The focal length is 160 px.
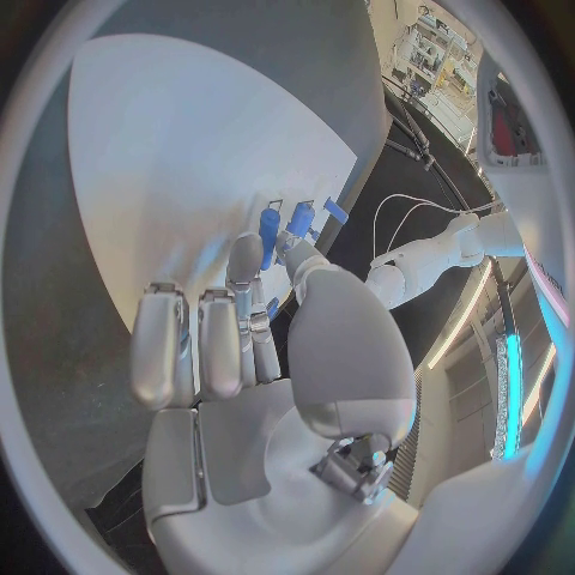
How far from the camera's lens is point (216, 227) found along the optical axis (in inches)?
3.92

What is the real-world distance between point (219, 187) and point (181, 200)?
24 mm

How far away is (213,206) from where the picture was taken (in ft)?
0.289

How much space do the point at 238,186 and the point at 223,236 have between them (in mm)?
32

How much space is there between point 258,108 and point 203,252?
8.1 cm

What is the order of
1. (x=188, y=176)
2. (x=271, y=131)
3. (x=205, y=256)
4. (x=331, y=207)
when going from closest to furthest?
(x=188, y=176) → (x=271, y=131) → (x=205, y=256) → (x=331, y=207)

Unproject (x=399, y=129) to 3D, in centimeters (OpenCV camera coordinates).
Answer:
(50.7, -54.1, 45.6)

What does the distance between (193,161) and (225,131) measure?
0.021 metres

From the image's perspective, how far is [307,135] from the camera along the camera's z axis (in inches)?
4.54

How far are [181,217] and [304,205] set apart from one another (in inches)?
4.32

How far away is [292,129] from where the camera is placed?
0.099 meters

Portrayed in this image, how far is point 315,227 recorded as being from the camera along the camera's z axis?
29.2 cm

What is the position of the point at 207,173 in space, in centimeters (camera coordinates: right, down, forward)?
(-3.9, -4.8, 7.1)

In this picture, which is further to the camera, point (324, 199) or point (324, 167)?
point (324, 199)

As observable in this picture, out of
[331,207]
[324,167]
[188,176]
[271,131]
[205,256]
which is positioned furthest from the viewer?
[331,207]

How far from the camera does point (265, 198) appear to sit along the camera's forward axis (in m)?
0.124

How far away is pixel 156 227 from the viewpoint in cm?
6.3

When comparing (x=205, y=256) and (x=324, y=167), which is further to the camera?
(x=324, y=167)

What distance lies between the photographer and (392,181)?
1.818ft

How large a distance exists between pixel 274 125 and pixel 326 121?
0.249ft

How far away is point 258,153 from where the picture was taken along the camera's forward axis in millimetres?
90

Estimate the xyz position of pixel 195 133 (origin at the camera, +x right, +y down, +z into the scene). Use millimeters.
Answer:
(-38, -55, 54)

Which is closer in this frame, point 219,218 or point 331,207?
point 219,218
